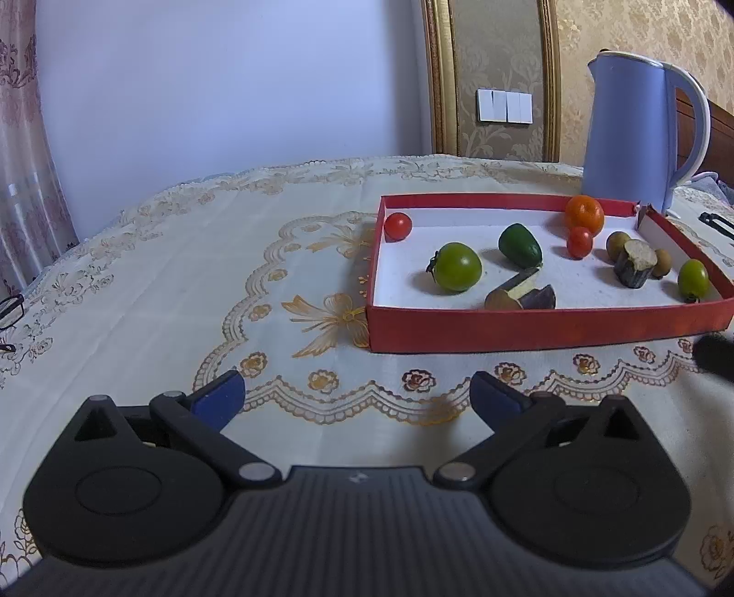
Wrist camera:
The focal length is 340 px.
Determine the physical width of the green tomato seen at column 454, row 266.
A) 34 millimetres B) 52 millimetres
A

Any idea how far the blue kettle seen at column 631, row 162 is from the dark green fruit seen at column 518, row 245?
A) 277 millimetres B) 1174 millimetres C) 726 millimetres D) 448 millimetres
A

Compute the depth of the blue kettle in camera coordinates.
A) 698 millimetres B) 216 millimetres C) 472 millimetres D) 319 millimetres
D

